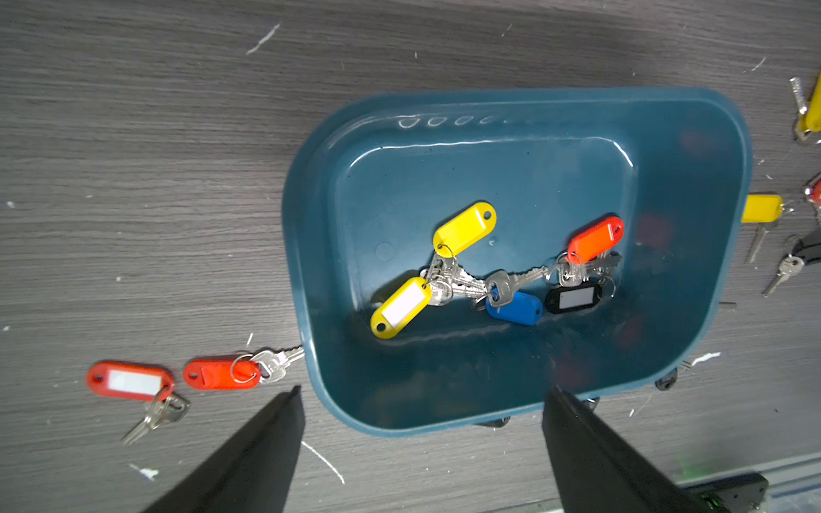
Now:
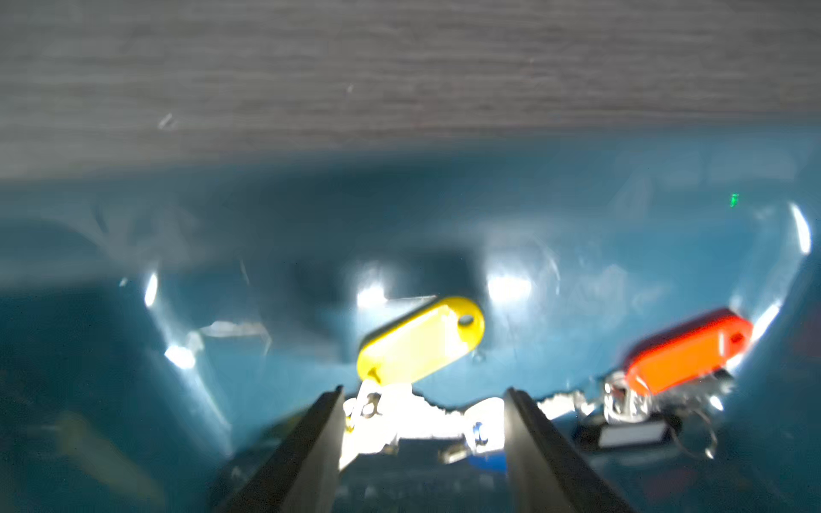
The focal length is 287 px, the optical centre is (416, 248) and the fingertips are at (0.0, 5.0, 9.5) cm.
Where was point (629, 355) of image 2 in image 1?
[567, 241]
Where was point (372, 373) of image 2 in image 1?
[439, 246]
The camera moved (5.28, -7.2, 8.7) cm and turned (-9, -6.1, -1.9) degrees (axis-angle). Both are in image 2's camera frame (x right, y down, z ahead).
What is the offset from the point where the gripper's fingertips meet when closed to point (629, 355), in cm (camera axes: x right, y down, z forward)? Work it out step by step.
Match in image 1: (567, 241)
Lens distortion: small
With the camera's turn undone = (567, 241) rotated by (9, 6.1, 1.9) degrees = (612, 199)
Disparity in y = 199 - 355 = -156 px
Pixels from centre = 199 - 248 = -49 px
Depth = (focal length × move down - pixels from centre × move ahead) / disparity = (287 × (-7.2) - (-49) × 8.7) / (-156) = (-2066.4 - (-426.3)) / (-156) = -1640.1 / (-156) = 10.5 cm
Right of the camera ≈ 7.8 cm
Down from the camera ≈ 3.7 cm
Offset = (right, down, depth) - fingertips = (7.8, 3.7, 10.5) - (0.0, 5.0, 9.5) = (7.8, -1.3, 1.0) cm
Is that point where the fingertips would close? no
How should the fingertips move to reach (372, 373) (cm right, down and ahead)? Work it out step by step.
Match in image 1: (439, 246)
Lens distortion: small
With the camera's turn undone = (439, 246) rotated by (9, 6.1, 1.9) degrees = (472, 201)
Disparity in y = 201 - 373 = -172 px
Pixels from centre = 201 - 248 = -47 px
Depth = (focal length × move down - pixels from centre × move ahead) / disparity = (287 × (-7.2) - (-47) × 8.7) / (-172) = (-2066.4 - (-408.9)) / (-172) = -1657.5 / (-172) = 9.6 cm
Right of the camera ≈ -1.5 cm
Down from the camera ≈ 3.9 cm
Offset = (right, down, depth) - fingertips = (-1.5, 3.9, 9.6) - (0.0, 5.0, 9.5) = (-1.5, -1.1, 0.1) cm
Is that point where the fingertips would close? maybe
